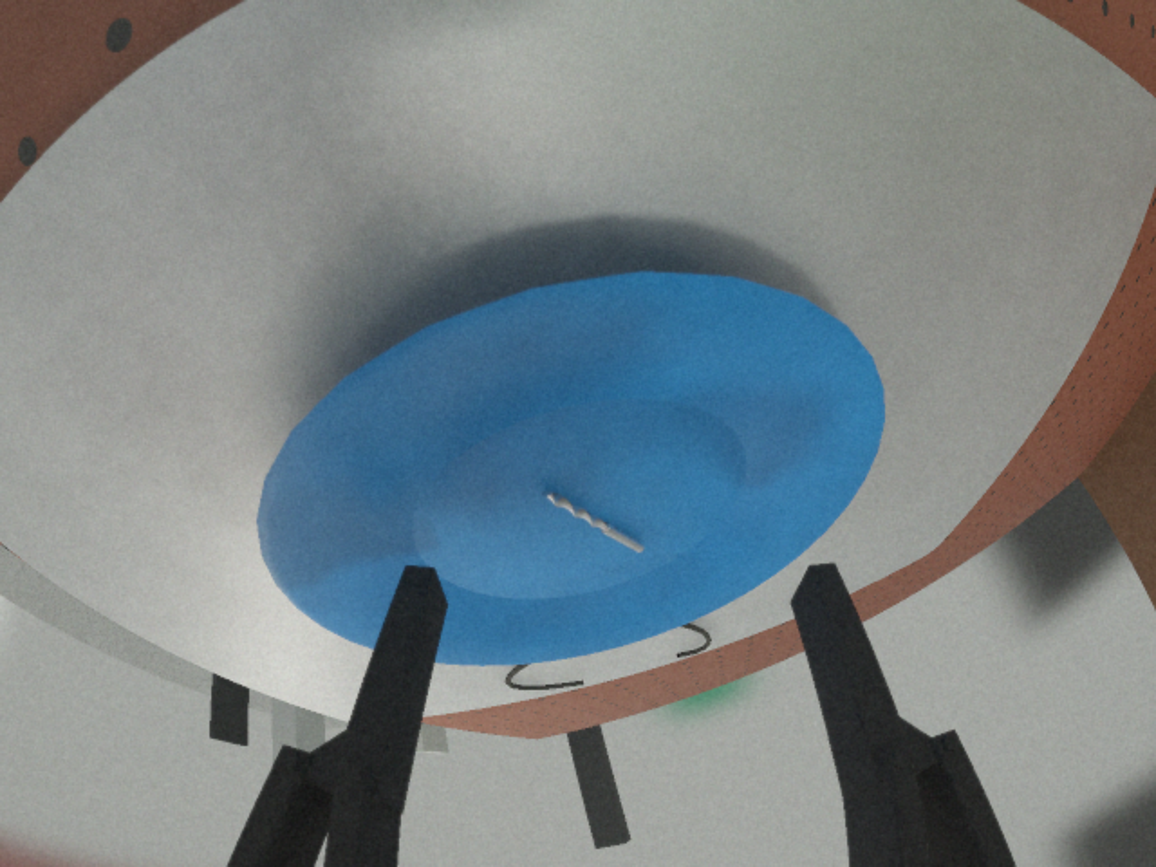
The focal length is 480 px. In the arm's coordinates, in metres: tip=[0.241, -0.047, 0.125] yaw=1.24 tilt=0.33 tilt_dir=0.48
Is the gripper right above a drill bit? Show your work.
Drill bit: pixel (595, 521)
Going straight down, the gripper lands at: (598, 505)
Gap right in the image ≈ -0.002 m
Gap up in the image ≈ -0.005 m
Image right, in the arm's axes = (cos(yaw), sin(yaw)) = (cos(1.24), sin(1.24)) = (0.325, 0.946)
Image up, in the arm's axes = (-sin(yaw), cos(yaw)) = (-0.946, 0.325)
Move = gap right * image right + gap up * image up = -0.002 * (0.325, 0.946) + (-0.005) * (-0.946, 0.325) = (0.004, -0.004) m
Goal = tip + move = (0.241, -0.047) + (0.004, -0.004) = (0.245, -0.051) m
Distance to move = sqrt(0.004^2 + (-0.004)^2) = 0.006 m
Lined up (within 0.02 m)? 0.006 < 0.02, so yes
